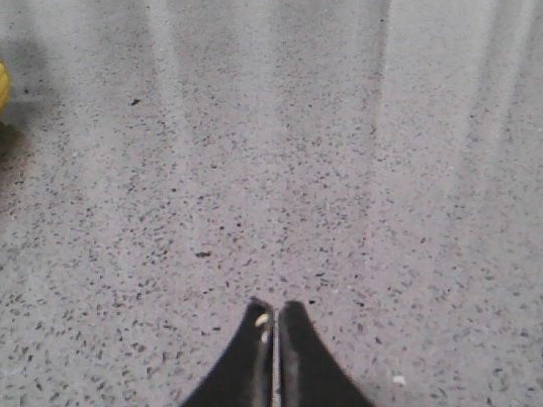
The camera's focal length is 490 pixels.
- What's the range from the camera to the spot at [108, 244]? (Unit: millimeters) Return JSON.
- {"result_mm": 207}
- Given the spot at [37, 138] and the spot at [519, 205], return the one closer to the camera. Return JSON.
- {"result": "spot at [519, 205]"}
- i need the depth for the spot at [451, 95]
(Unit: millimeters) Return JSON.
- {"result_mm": 315}
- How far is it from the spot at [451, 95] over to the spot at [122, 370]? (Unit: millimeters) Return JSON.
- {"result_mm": 255}
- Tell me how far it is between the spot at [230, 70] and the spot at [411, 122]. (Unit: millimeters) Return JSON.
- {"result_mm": 142}
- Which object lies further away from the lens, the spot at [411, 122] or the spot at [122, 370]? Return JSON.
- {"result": "spot at [411, 122]"}
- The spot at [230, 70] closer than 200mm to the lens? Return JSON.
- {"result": false}
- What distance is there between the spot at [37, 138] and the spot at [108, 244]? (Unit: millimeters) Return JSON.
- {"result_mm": 112}
